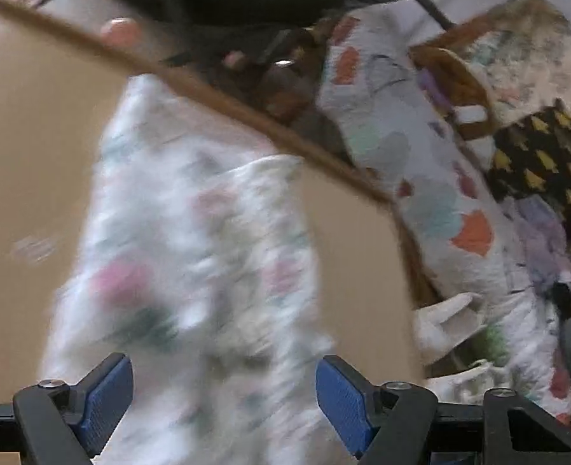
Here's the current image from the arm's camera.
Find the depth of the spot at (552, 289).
36.6 inches.
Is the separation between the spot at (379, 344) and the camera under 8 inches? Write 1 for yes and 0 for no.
0
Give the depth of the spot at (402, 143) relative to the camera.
39.8 inches.
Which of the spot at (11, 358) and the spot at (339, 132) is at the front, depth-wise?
The spot at (11, 358).
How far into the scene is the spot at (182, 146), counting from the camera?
12.6 inches.
